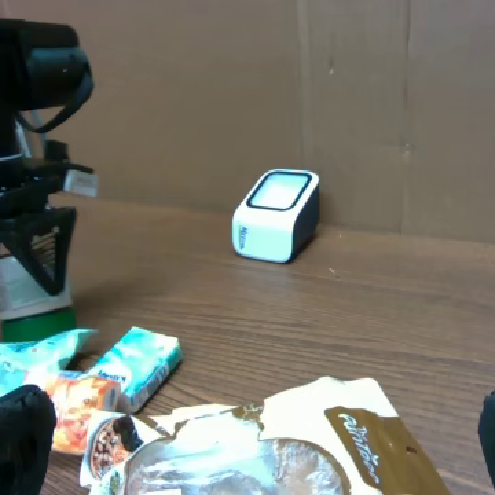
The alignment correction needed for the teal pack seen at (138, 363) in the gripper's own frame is 11.0 centimeters left and 17.1 centimeters down.
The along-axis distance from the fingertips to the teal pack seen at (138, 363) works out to 22.2 centimeters.
